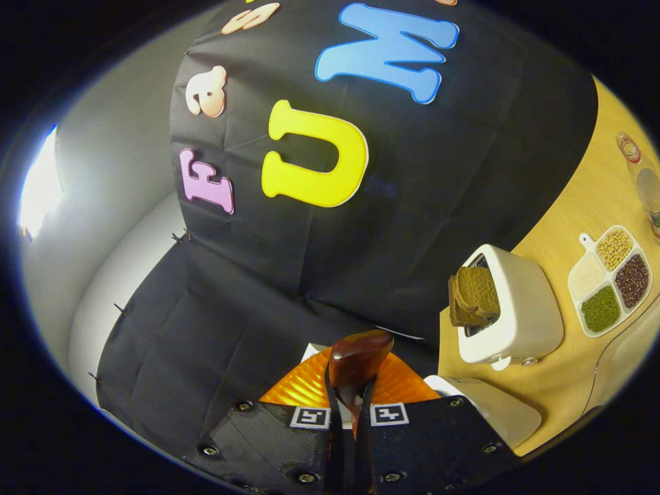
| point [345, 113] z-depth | 420 millimetres. |
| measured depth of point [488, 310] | 234 millimetres. |
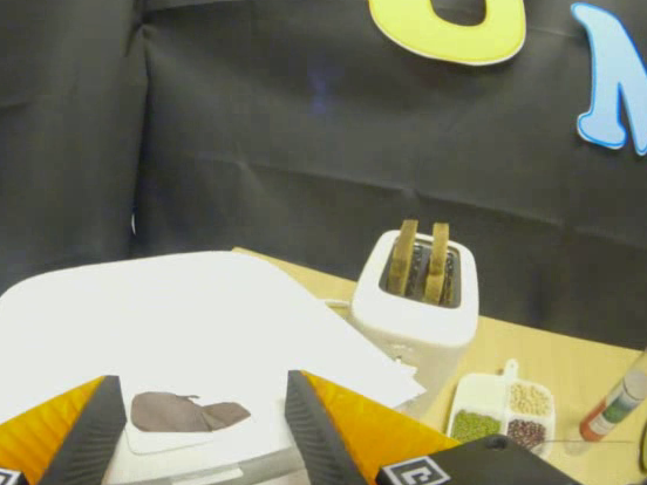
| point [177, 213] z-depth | 800 millimetres. |
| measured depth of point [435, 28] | 499 millimetres. |
